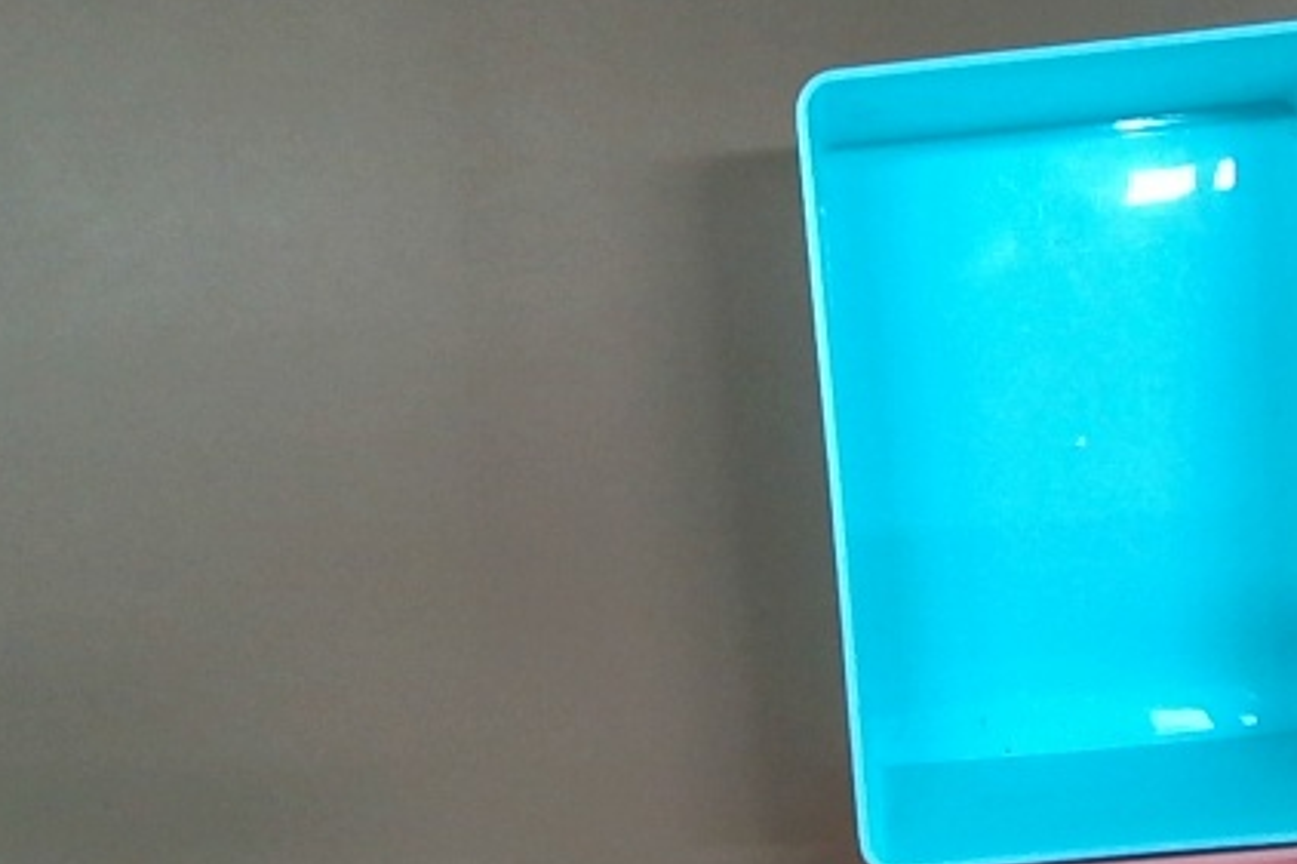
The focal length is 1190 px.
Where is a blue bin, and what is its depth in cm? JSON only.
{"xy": [1129, 278], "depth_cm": 54.3}
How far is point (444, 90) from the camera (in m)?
0.543
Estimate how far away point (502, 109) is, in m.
0.543
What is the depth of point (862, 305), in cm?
54.8
